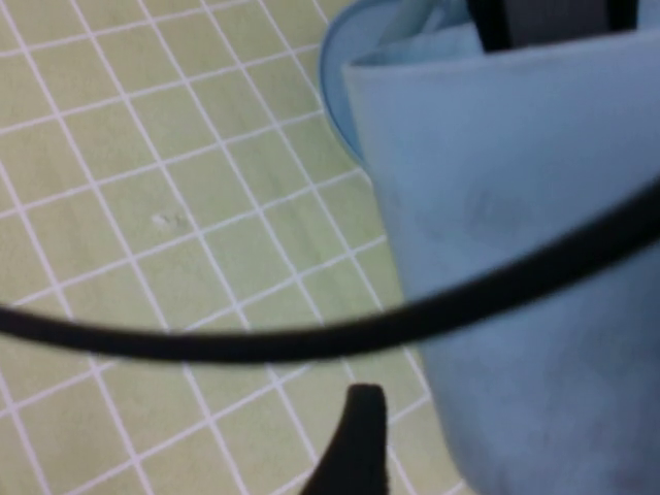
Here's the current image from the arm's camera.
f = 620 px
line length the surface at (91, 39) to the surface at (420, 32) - 210 millimetres.
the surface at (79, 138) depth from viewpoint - 372 millimetres.
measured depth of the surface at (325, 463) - 91 millimetres.
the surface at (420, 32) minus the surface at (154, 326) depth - 57 millimetres.
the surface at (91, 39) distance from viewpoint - 402 millimetres.
